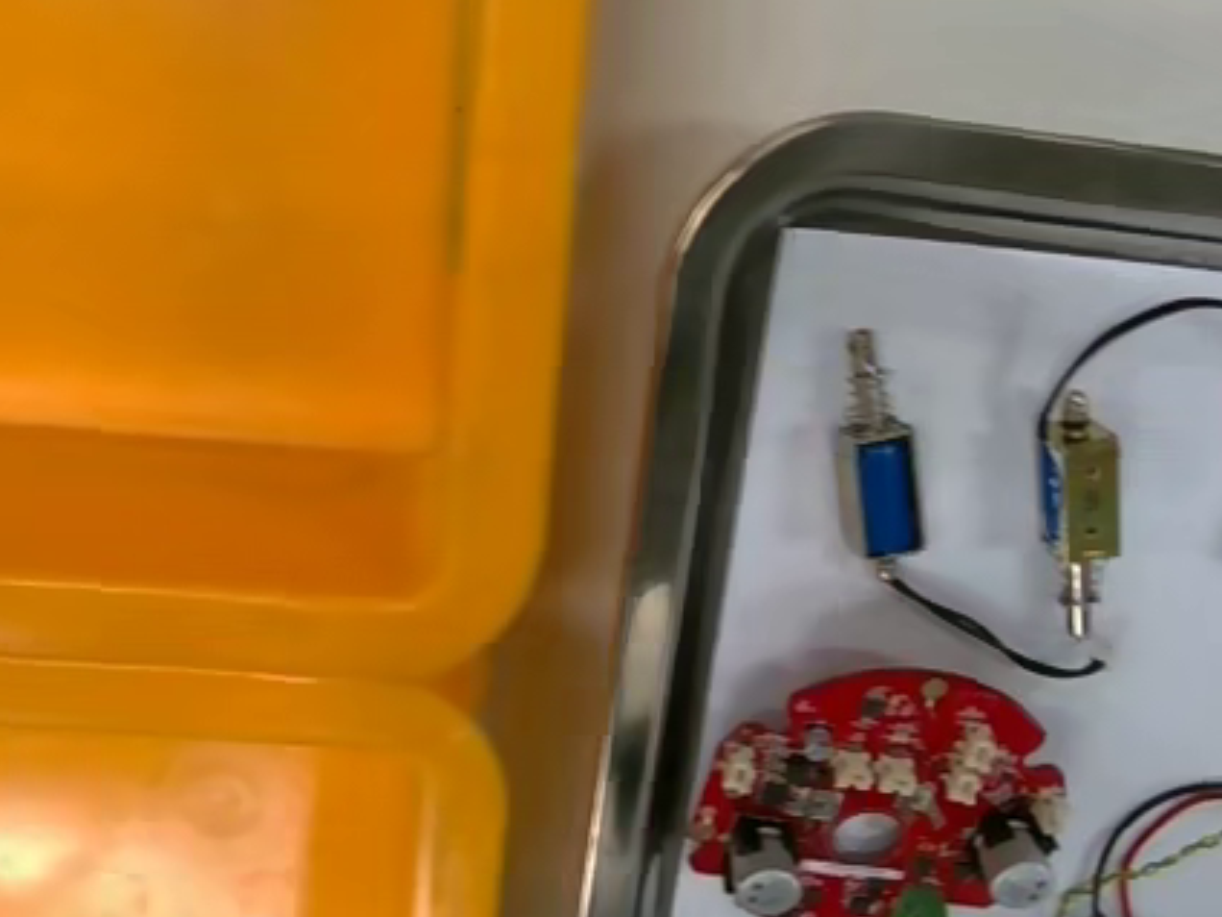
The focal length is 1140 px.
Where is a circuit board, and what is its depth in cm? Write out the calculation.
Pixel: (860, 794)
Endpoints: (701, 800), (1062, 800)
Size in pixels = 1062 - 701 = 361 px
Actual size ~ 8.9 cm
Depth = focal length * actual size / size in pixels = 1140 * 8.9 / 361 = 28.1 cm
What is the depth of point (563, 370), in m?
0.254
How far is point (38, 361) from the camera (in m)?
0.245
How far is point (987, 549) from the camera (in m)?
0.273
